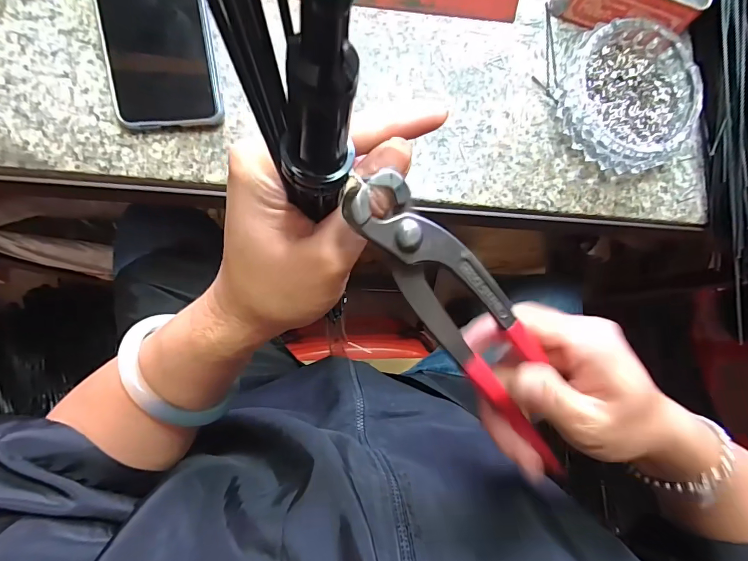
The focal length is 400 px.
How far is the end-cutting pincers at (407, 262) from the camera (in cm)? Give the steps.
Edge pixels: (341, 199), (562, 472)
Physical size ≈ 16.2 cm
Size in pixels = √((562 − 341)² + (472 − 199)²) = 351 px
Depth = focal length × physical size / size in pixels = 400 × 16.2 / 351 = 18.5 cm
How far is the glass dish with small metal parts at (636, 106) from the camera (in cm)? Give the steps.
Edge pixels: (627, 18), (627, 174)
Physical size ≈ 13.5 cm
Size in pixels = 174 − 18 = 156 px
Depth = focal length × physical size / size in pixels = 400 × 13.5 / 156 = 34.6 cm
